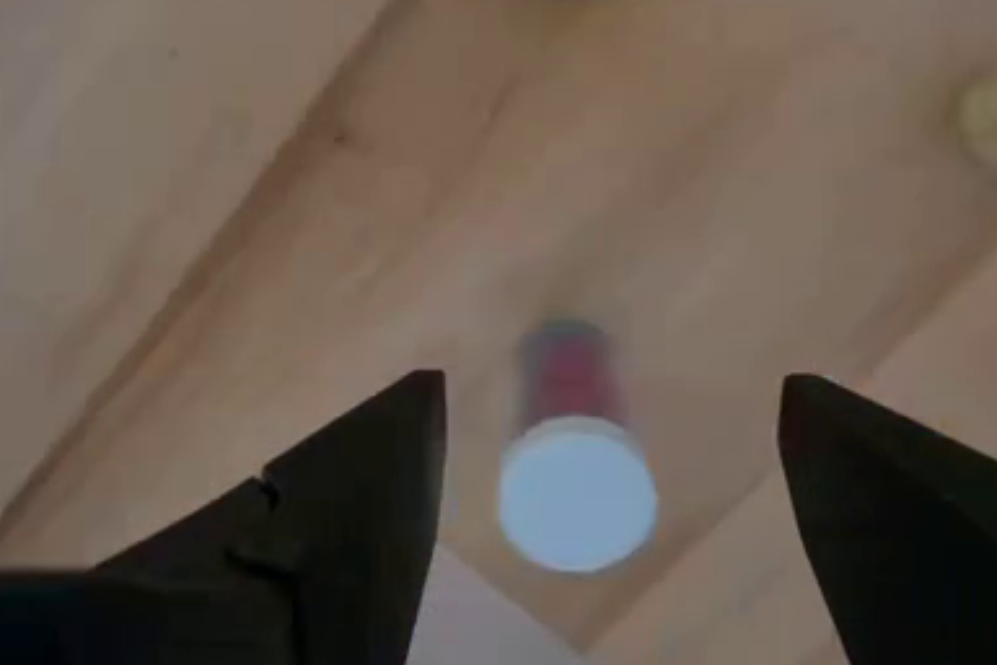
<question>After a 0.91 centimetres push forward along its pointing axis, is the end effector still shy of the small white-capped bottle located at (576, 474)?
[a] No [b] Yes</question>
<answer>b</answer>
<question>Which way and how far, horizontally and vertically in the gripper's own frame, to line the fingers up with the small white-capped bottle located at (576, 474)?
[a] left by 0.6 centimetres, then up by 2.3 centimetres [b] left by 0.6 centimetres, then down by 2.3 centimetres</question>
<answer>b</answer>
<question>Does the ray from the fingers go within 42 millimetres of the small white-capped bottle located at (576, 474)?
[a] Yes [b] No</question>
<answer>a</answer>
